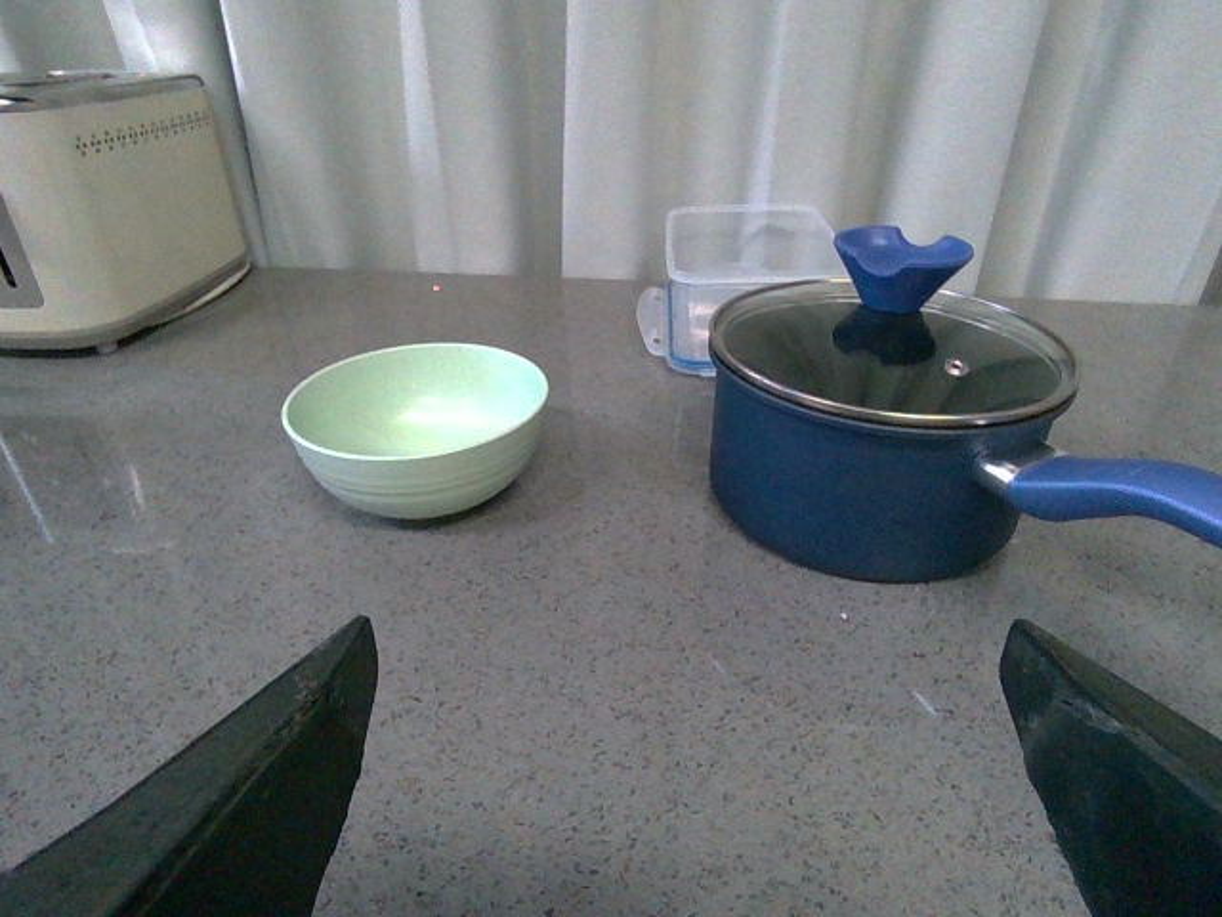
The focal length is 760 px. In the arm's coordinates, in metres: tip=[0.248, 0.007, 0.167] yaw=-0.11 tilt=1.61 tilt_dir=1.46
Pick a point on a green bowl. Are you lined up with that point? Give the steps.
Green bowl: pixel (415, 428)
Where the gripper would land if lowered straight down: below the image
Error right in the image ≈ -0.126 m
Error up in the image ≈ 0.323 m
Image right, in the arm's axes = (cos(yaw), sin(yaw)) = (cos(-0.11), sin(-0.11)) = (0.994, -0.110)
Image up, in the arm's axes = (-sin(yaw), cos(yaw)) = (0.110, 0.994)
Move = error right * image right + error up * image up = -0.126 * (0.994, -0.110) + 0.323 * (0.110, 0.994) = (-0.090, 0.335) m
Goal = tip + move = (0.248, 0.007) + (-0.090, 0.335) = (0.158, 0.342) m
Length of the move = sqrt((-0.090)^2 + 0.335^2) = 0.347 m
Lined up (within 0.02 m)? 0.347 >= 0.02, so no
